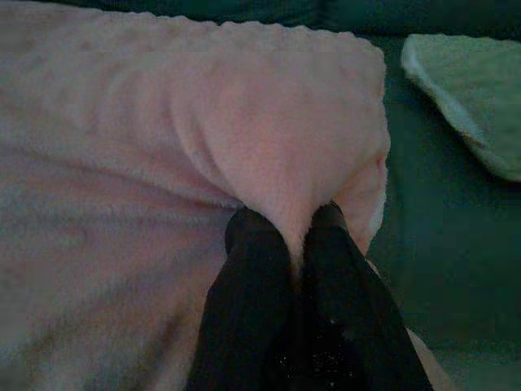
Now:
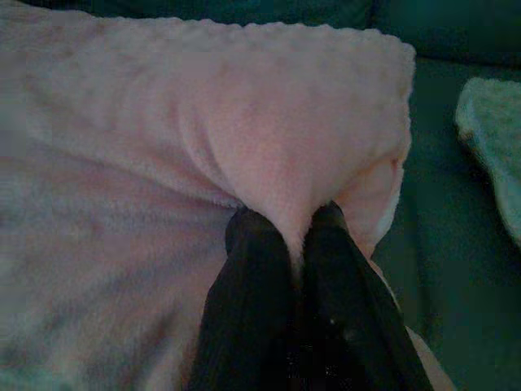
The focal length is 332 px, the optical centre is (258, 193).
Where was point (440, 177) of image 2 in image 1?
[397, 107]
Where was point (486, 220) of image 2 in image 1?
[436, 128]
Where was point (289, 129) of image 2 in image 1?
moved
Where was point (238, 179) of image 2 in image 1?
moved
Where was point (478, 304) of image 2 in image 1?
[436, 175]
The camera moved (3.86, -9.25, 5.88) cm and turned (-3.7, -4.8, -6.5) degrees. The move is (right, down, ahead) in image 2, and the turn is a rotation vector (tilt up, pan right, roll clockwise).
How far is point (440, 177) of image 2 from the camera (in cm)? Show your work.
In image 1: (397, 107)
Lens distortion: small
With the camera's turn undone = (397, 107) rotated by (3.7, 4.8, 6.5) degrees = (445, 99)
Shift in y = 99 - 177 = -78 px
Pixels from centre = 99 - 193 = -94 px
Depth = (focal length * move down - pixels from centre * move ahead) / shift = (332 * (-9.25) - (-94) * 5.88) / (-78) = (-3071 - (-552.72)) / (-78) = -2518.28 / (-78) = 32.3 cm
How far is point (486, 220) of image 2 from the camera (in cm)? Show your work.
In image 1: (436, 128)
Lens distortion: small
With the camera's turn undone = (436, 128) rotated by (3.7, 4.8, 6.5) degrees = (484, 125)
Shift in y = 125 - 220 = -95 px
Pixels from centre = 125 - 193 = -68 px
Depth = (focal length * move down - pixels from centre * move ahead) / shift = (332 * (-9.25) - (-68) * 5.88) / (-95) = (-3071 - (-399.84)) / (-95) = -2671.16 / (-95) = 28.1 cm
